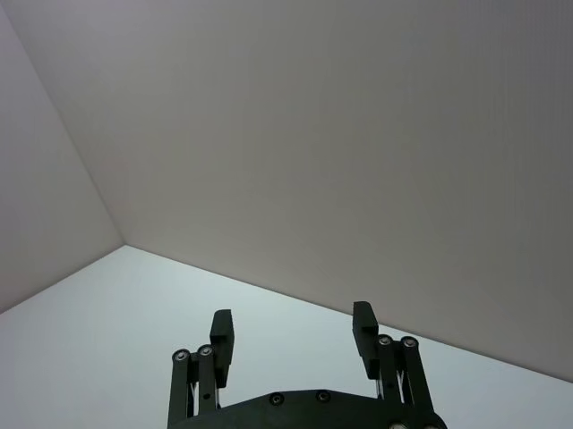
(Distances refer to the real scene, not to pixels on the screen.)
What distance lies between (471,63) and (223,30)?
0.242 metres

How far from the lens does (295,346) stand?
0.429 m

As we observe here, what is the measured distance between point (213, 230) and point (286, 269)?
15.4 cm

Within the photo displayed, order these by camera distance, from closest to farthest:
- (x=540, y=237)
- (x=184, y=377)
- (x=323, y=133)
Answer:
(x=184, y=377) → (x=540, y=237) → (x=323, y=133)

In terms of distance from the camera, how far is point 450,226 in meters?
0.300

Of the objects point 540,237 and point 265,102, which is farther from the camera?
point 265,102

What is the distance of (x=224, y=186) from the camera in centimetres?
49.7

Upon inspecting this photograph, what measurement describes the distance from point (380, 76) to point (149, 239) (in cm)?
66.1

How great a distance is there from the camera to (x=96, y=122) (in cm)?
66.9

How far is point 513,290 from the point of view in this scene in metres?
0.292

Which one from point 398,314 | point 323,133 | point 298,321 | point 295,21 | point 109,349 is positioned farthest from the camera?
point 109,349

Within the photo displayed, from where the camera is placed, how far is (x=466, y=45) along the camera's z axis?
0.229 meters

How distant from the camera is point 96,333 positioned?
0.556 metres

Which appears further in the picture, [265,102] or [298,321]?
[298,321]

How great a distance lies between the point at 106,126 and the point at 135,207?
0.600 feet

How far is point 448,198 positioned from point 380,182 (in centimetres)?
6.2

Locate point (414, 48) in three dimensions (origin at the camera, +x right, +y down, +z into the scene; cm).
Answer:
(9.3, -11.9, 25.0)

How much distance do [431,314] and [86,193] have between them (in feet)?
2.378

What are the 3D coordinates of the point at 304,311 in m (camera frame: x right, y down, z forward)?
(0.027, 0.131, 0.475)

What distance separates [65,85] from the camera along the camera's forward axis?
673 mm

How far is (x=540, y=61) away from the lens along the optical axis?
209 millimetres

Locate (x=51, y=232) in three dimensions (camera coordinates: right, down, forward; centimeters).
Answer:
(-48.8, 3.8, 73.0)

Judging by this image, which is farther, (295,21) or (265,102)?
(265,102)
